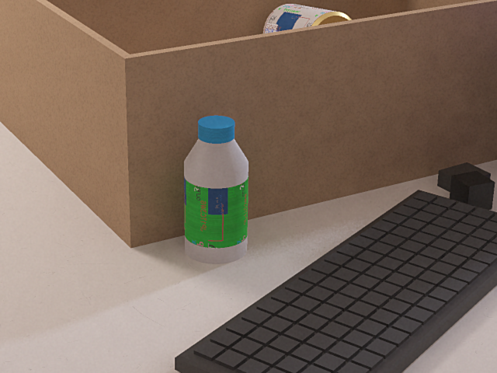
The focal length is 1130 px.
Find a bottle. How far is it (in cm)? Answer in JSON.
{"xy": [216, 194], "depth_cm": 91.9}
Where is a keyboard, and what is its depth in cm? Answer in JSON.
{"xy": [364, 297], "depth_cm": 86.5}
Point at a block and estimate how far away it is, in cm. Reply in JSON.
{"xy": [473, 189], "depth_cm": 103.1}
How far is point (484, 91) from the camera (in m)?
1.11
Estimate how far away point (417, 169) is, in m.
1.11
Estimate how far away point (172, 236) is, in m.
0.99
